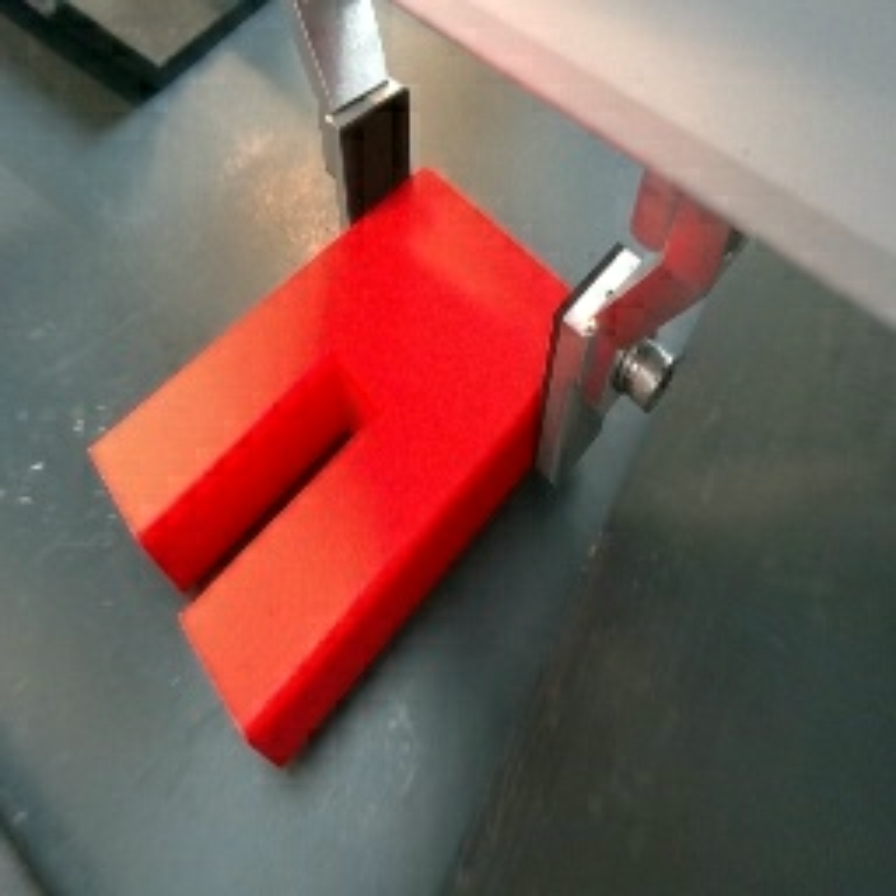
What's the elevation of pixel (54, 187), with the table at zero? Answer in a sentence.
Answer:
It's 0.0 cm up.
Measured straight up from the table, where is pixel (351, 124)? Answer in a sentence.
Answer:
It's 3.6 cm up.
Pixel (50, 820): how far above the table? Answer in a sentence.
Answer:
Its height is 0.0 cm.
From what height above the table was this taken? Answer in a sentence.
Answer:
It's 12.7 cm up.
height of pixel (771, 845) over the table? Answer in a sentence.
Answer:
It's 4.8 cm up.
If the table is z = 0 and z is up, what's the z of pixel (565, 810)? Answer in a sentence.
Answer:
It's 2.4 cm up.
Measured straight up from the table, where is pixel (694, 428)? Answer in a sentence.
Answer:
Its height is 1.9 cm.
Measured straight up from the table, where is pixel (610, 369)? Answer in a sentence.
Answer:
It's 3.0 cm up.
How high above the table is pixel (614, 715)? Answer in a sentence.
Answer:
It's 2.6 cm up.
